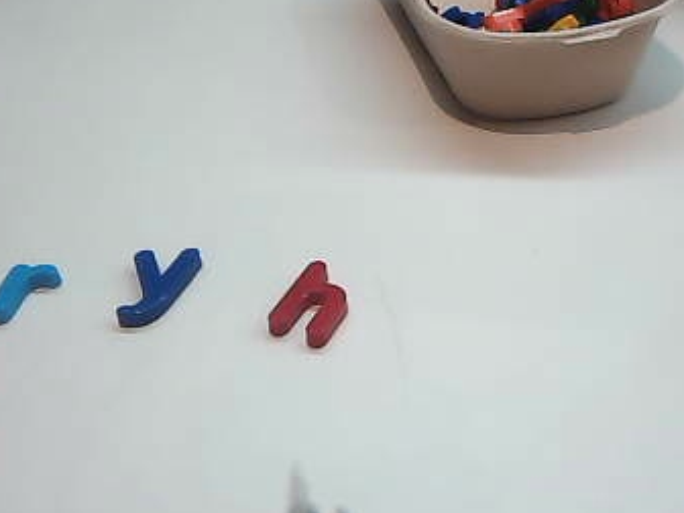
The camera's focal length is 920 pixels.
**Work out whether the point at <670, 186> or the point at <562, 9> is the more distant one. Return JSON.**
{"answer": "point at <562, 9>"}

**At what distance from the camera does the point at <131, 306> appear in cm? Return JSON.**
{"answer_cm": 30.6}

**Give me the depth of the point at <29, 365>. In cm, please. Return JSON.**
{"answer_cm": 29.7}

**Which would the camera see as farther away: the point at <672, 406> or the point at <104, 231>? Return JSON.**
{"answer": "point at <104, 231>"}

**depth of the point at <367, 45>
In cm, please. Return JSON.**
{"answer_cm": 44.3}

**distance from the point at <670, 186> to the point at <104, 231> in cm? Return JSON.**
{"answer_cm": 21.1}

